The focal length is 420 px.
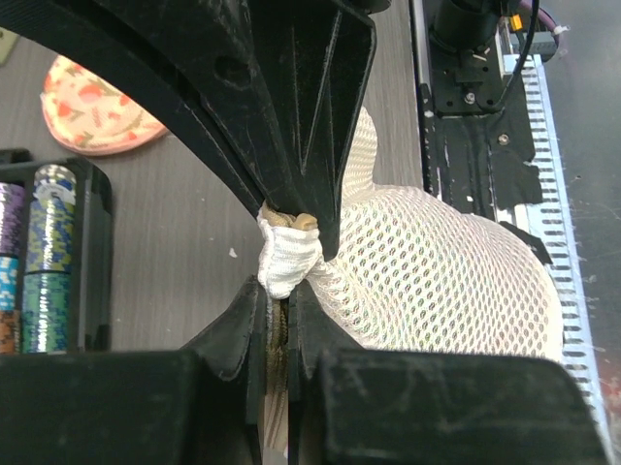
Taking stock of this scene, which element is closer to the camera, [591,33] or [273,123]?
[273,123]

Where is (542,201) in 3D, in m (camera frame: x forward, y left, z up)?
(0.419, -0.224, 0.030)

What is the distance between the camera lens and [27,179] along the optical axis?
387 millimetres

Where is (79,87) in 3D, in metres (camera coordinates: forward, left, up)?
(0.448, 0.257, 0.161)

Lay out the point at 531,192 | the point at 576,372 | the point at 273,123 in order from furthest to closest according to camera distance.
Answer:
the point at 531,192 > the point at 576,372 > the point at 273,123

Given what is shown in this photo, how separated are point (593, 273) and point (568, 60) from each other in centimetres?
23.1

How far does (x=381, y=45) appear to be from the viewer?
0.481 metres

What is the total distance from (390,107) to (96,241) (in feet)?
1.089

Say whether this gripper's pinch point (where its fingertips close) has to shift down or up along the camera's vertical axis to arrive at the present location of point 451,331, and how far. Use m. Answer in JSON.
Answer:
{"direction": "down", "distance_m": 0.021}

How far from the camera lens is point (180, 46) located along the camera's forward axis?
88 millimetres

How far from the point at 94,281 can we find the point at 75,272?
20 millimetres

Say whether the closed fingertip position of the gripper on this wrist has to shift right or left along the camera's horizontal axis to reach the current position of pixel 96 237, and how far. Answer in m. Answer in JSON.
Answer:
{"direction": "left", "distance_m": 0.193}

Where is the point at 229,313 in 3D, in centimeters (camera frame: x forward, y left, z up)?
(10.4, 2.0, -2.0)

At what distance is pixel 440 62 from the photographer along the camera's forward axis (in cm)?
46.1

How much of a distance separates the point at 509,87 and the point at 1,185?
1.642 ft

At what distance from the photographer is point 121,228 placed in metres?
0.432

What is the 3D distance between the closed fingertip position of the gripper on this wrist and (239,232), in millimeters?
284

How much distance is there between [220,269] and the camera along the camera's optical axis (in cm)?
41.5

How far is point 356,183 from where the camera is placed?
0.572 ft

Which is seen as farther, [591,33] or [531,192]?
[591,33]

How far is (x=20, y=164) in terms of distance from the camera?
39.2cm

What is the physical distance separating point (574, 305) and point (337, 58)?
14.22 inches

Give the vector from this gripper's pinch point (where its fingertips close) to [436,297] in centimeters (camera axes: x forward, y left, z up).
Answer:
(2.3, -6.3, -0.8)

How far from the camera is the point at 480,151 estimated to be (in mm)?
436

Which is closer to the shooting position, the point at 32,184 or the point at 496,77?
the point at 32,184

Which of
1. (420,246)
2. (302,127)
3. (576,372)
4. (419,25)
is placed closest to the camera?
(302,127)

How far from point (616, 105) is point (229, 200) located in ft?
1.334
